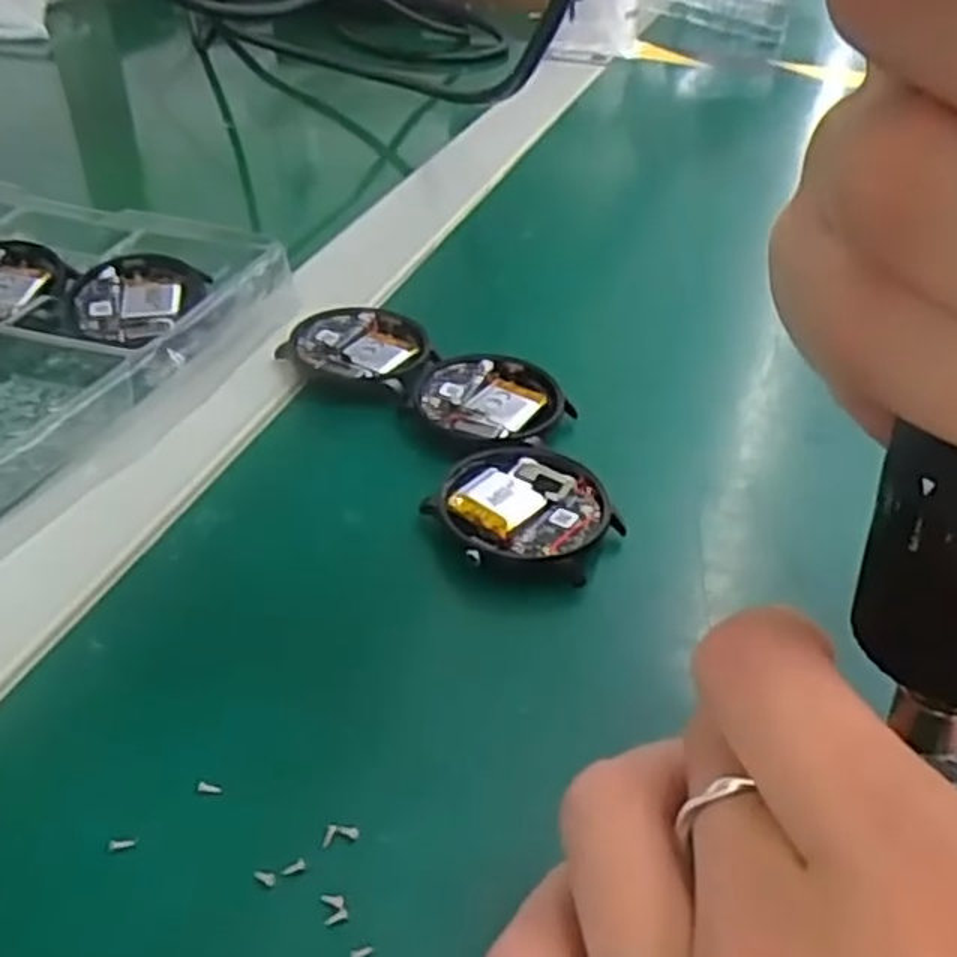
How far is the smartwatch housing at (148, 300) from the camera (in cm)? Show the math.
Edge pixels: (74, 333), (200, 270)
True size: about 4.7 cm
Apparent size = sqrt((200 - 74)^2 + (333 - 270)^2) = 141 px
Focal length: about 900 px
Distance = focal length * true size / apparent size = 900 * 4.7 / 141 = 30.0 cm
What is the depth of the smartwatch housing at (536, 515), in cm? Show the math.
Edge pixels: (458, 462), (586, 581)
True size: about 4.6 cm
Apparent size = sqrt((586 - 458)^2 + (581 - 462)^2) = 175 px
Distance = focal length * true size / apparent size = 900 * 4.6 / 175 = 23.7 cm
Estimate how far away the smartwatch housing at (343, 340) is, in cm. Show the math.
Edge pixels: (275, 353), (429, 352)
True size: about 5.1 cm
Apparent size = sqrt((429 - 275)^2 + (353 - 352)^2) = 154 px
Distance = focal length * true size / apparent size = 900 * 5.1 / 154 = 29.8 cm
